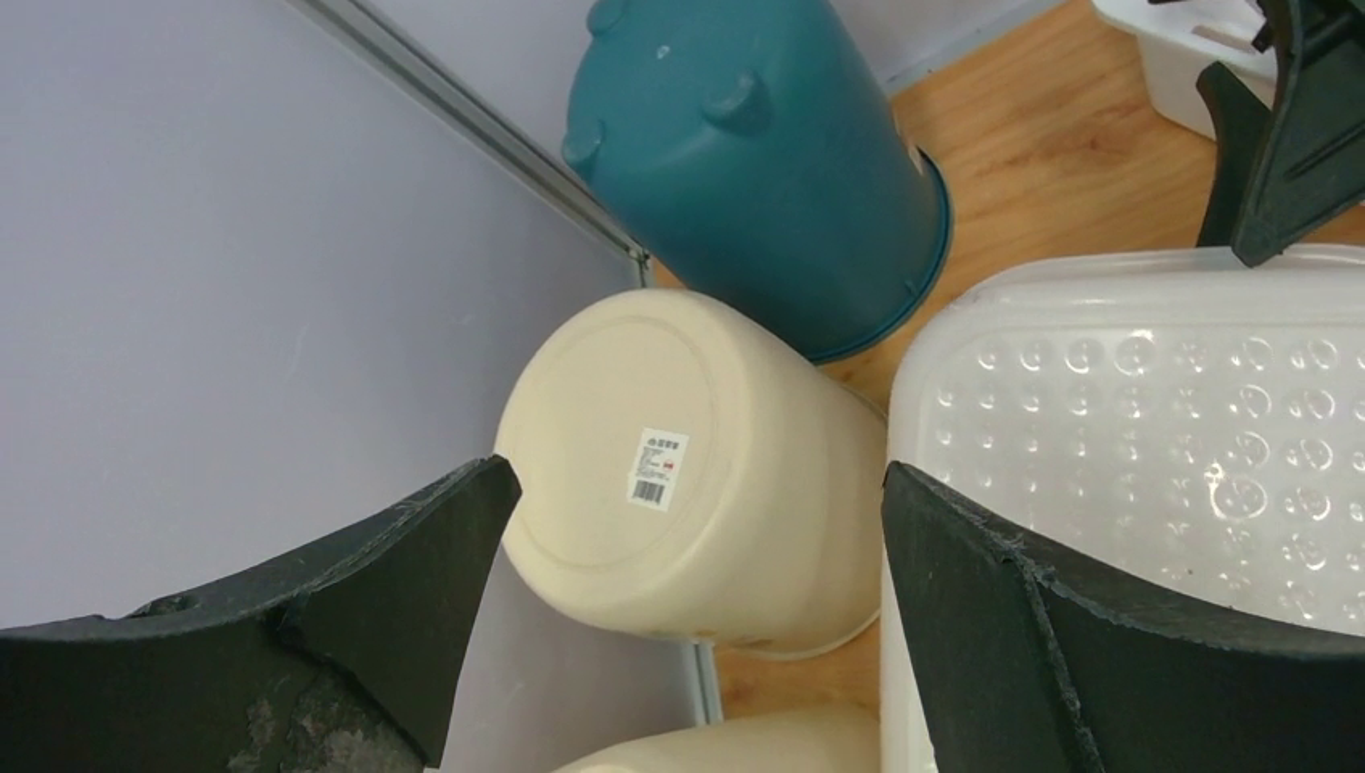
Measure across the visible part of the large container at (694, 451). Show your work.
Physical span: about 19.0 cm
Edges: (669, 637), (723, 305)
Span in the image = sqrt((723 - 669)^2 + (637 - 305)^2) = 336 px
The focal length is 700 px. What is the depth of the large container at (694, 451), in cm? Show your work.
Depth = focal length * physical span / span in the image = 700 * 19.0 / 336 = 39.6 cm
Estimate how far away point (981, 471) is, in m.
0.308
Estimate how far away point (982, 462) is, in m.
0.308
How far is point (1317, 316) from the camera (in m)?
0.270
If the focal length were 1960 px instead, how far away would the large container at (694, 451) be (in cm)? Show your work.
Depth = focal length * physical span / span in the image = 1960 * 19.0 / 336 = 110.8 cm
